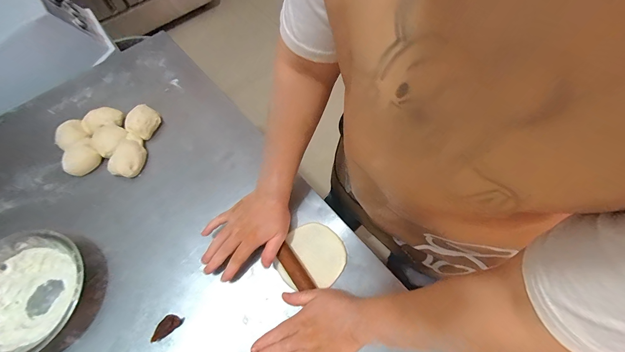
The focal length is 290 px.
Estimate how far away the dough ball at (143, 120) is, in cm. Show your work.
Endpoints: (128, 112), (156, 130)
Physical span ~ 7.0 cm
Apparent span = sqrt((156 - 128)**2 + (130 - 112)**2) = 33 px
Distance from the camera = focal length * physical span / apparent span = 290 * 7.0 / 33 = 61.5 cm
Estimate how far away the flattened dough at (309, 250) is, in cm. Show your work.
Endpoints: (274, 264), (346, 263)
Physical span ~ 12.5 cm
Apparent span = sqrt((346 - 274)**2 + (264 - 263)**2) = 72 px
Distance from the camera = focal length * physical span / apparent span = 290 * 12.5 / 72 = 50.3 cm
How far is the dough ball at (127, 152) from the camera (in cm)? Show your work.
Endpoints: (140, 138), (117, 175)
Physical span ~ 8.6 cm
Apparent span = sqrt((140 - 117)**2 + (175 - 138)**2) = 44 px
Distance from the camera = focal length * physical span / apparent span = 290 * 8.6 / 44 = 56.7 cm
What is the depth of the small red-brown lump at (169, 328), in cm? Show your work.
Endpoints: (150, 341), (180, 317)
Physical span ~ 6.1 cm
Apparent span = sqrt((180 - 150)**2 + (341 - 317)**2) = 38 px
Distance from the camera = focal length * physical span / apparent span = 290 * 6.1 / 38 = 46.6 cm
